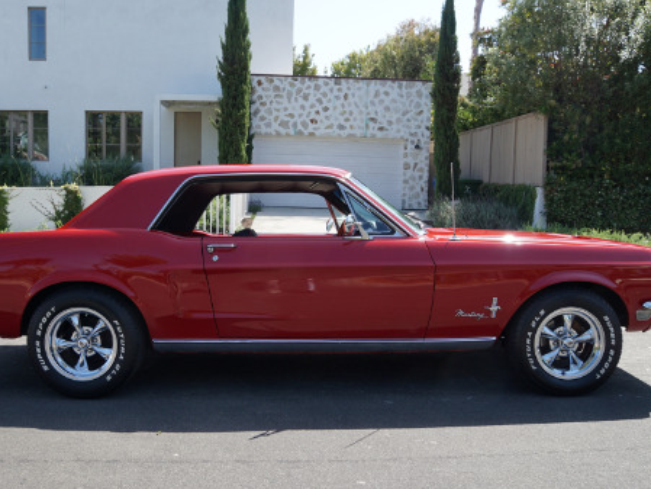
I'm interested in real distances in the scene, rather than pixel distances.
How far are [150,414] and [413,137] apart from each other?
17.2 m

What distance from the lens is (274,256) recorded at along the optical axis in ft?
15.2

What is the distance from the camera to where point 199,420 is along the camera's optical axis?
4347 mm

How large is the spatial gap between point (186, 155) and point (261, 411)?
18.4 meters

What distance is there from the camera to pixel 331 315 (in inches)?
182

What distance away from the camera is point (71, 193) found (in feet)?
43.2

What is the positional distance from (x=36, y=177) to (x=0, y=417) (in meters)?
17.4

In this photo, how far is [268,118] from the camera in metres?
20.2

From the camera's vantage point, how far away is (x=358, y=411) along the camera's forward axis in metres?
4.55

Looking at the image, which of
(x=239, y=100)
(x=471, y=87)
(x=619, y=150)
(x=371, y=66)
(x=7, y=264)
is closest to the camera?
(x=7, y=264)

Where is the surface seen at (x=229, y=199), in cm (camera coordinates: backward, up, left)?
(-892, 59, 126)

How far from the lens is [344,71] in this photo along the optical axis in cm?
4377

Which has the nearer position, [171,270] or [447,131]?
[171,270]

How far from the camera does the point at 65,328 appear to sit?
469cm

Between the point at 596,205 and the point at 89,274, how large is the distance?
12.2 metres

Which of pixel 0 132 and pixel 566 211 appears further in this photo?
pixel 0 132

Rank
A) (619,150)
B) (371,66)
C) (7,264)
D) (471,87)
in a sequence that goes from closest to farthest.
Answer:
(7,264) < (619,150) < (471,87) < (371,66)

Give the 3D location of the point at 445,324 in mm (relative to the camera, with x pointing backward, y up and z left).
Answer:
(-4730, -551, -829)

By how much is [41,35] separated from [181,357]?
18.1 m

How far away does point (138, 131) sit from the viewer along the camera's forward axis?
20821 millimetres

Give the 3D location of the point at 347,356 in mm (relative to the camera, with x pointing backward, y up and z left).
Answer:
(-6014, -988, -191)

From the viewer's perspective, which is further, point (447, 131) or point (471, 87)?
point (471, 87)

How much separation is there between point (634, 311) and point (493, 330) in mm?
1035
